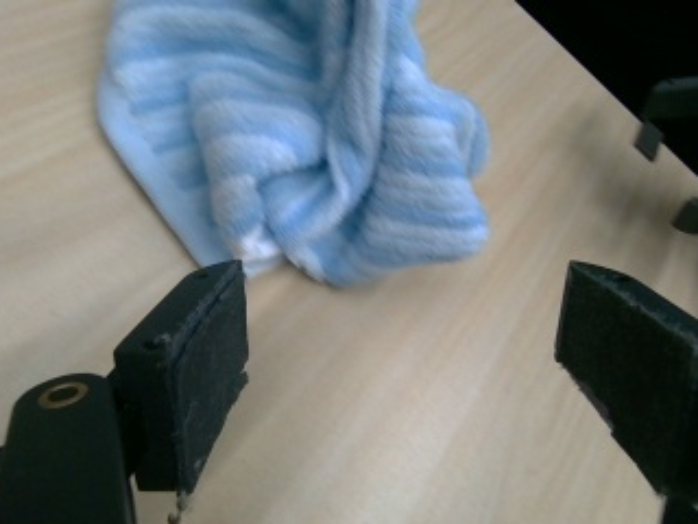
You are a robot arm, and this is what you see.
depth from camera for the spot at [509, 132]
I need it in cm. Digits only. 30.2
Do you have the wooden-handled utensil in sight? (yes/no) no
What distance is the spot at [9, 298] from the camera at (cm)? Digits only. 15.0
